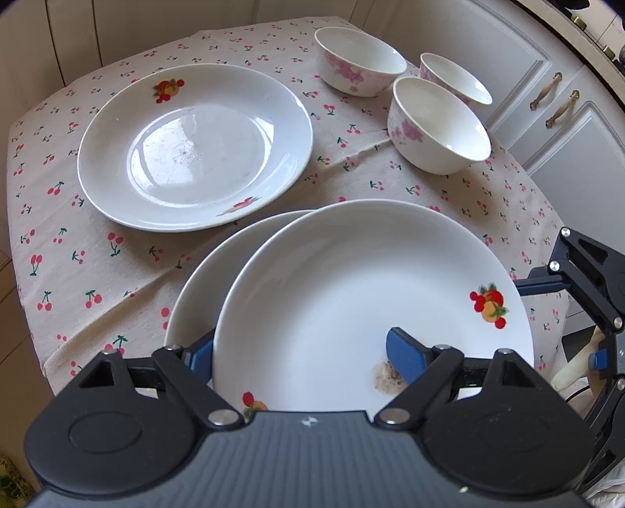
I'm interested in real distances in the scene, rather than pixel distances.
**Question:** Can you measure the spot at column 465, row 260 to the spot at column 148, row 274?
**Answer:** 195 millimetres

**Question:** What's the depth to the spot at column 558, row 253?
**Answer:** 139 millimetres

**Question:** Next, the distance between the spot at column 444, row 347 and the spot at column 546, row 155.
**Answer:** 764 millimetres

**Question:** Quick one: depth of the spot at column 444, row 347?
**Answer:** 101 millimetres

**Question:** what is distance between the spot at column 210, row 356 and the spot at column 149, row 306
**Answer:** 73 millimetres

